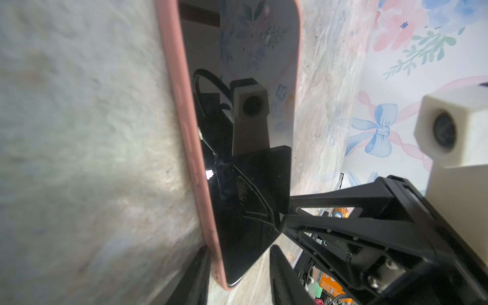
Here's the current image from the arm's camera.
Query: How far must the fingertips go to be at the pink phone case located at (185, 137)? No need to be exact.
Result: About 7 centimetres from the pink phone case located at (185, 137).
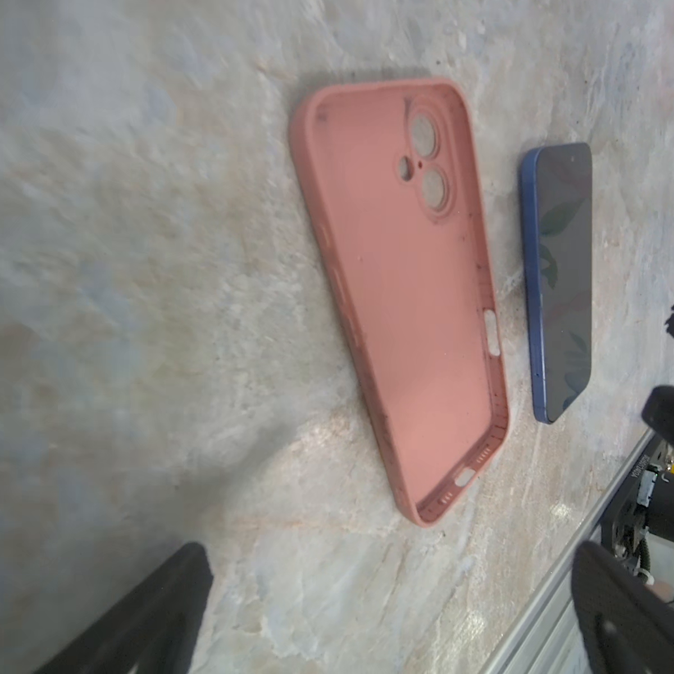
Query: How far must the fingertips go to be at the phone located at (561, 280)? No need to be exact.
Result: About 18 centimetres from the phone located at (561, 280).
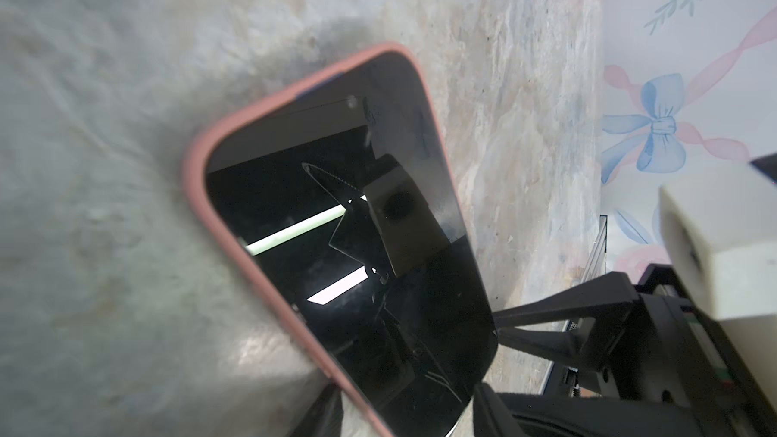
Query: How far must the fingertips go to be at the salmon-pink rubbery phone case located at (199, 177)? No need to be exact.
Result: About 8 centimetres from the salmon-pink rubbery phone case located at (199, 177).
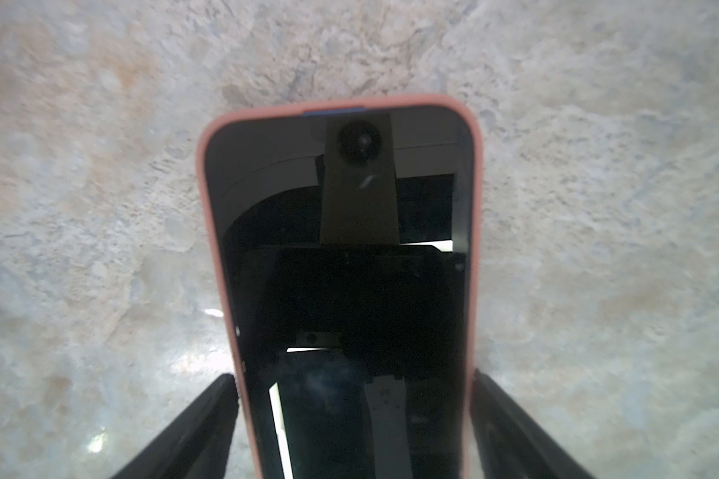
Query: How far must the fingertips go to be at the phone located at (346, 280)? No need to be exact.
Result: About 4 centimetres from the phone located at (346, 280).
